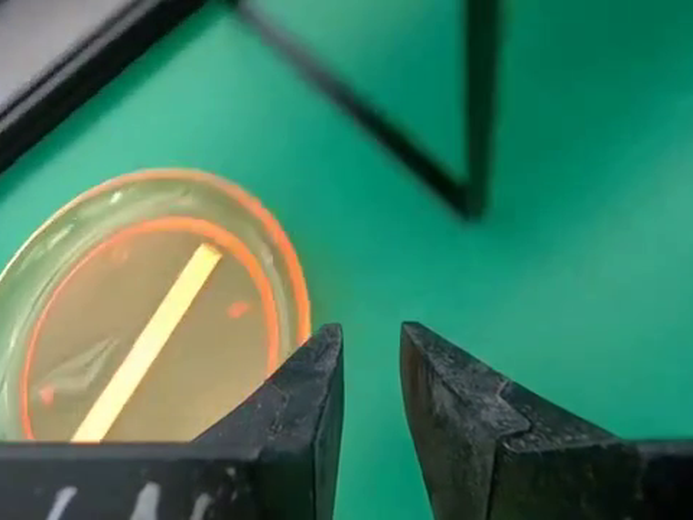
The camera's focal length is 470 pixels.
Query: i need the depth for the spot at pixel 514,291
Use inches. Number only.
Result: 6.5
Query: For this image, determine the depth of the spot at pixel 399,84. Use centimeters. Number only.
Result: 20.8
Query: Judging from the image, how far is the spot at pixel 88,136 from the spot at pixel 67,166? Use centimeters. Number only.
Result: 2.0
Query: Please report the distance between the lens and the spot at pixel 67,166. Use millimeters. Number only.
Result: 238
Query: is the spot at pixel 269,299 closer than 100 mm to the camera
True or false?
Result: false
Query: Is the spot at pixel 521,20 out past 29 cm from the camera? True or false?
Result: false
